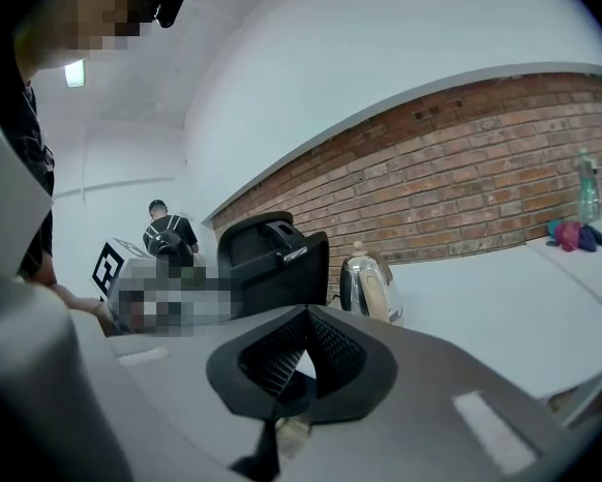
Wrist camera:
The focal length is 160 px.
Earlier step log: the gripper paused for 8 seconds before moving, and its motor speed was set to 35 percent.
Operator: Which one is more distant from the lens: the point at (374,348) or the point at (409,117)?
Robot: point at (409,117)
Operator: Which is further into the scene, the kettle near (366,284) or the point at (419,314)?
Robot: point at (419,314)
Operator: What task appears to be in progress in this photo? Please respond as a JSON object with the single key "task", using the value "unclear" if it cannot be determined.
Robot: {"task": "unclear"}
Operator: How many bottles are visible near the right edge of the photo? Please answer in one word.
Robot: One
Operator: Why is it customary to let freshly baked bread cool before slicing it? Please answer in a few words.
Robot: So the crumb can set
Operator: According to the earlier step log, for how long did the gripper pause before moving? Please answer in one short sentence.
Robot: The gripper paused for 8 seconds.
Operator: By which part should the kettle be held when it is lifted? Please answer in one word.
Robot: Handle
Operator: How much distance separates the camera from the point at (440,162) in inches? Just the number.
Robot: 18.2
